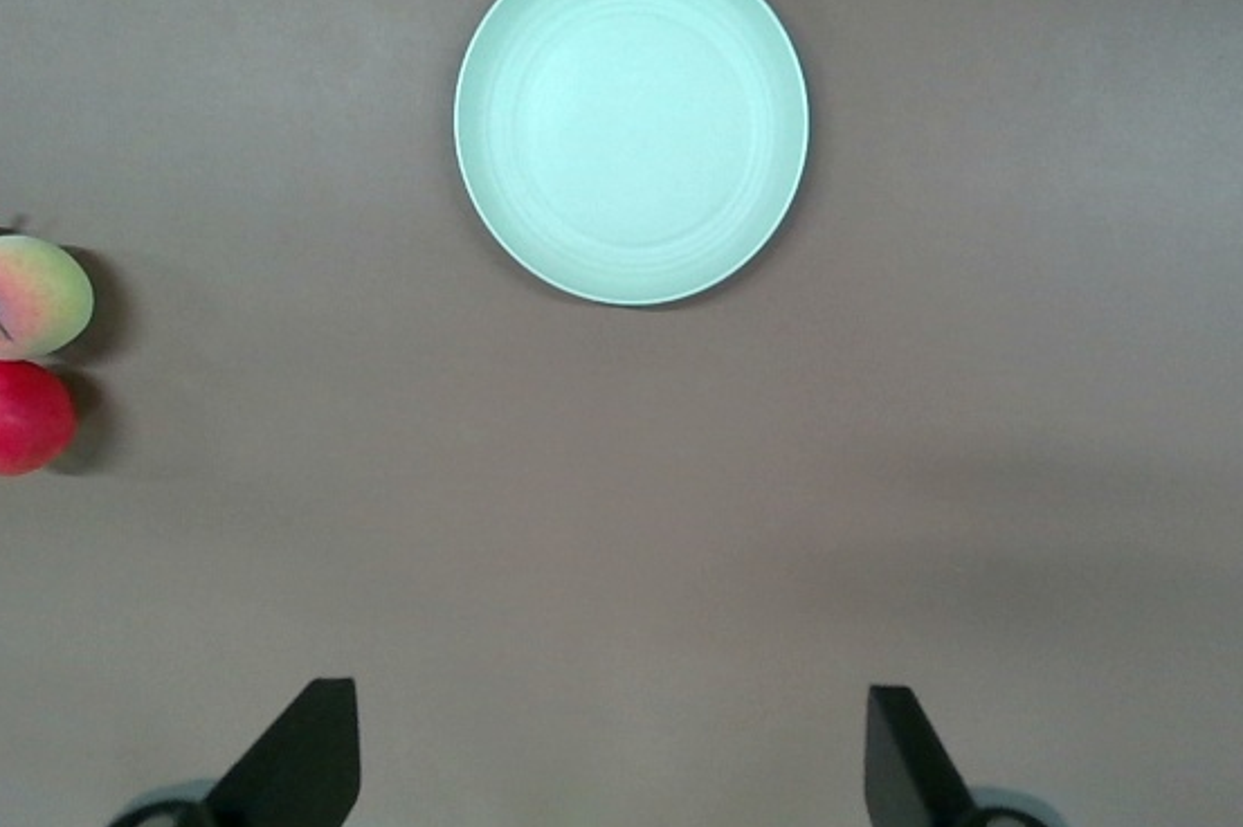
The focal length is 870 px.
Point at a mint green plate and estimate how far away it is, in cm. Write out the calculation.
Position in the image: (630, 117)
Edge pixels: (455, 122), (808, 122)
Apparent size = 808 - 455 = 353 px
Physical size ≈ 22.5 cm
Distance = focal length · physical size / apparent size = 870 · 22.5 / 353 = 55.5 cm
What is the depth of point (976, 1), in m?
0.554
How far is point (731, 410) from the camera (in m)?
0.611
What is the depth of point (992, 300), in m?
0.591
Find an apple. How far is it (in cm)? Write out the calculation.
Position in the image: (14, 421)
Edge pixels: (14, 362), (14, 475)
Apparent size = 475 - 362 = 113 px
Physical size ≈ 7.6 cm
Distance = focal length · physical size / apparent size = 870 · 7.6 / 113 = 58.5 cm
